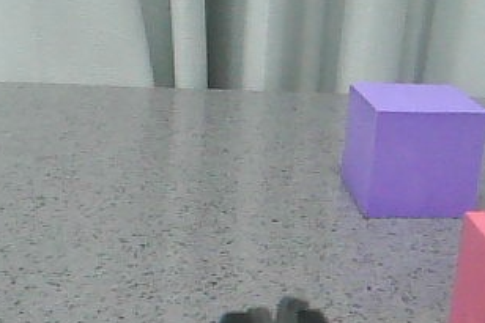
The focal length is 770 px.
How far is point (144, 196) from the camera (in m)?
0.425
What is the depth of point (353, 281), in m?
0.344
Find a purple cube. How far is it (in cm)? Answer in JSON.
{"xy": [414, 134], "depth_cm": 39.8}
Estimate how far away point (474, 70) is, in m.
0.687
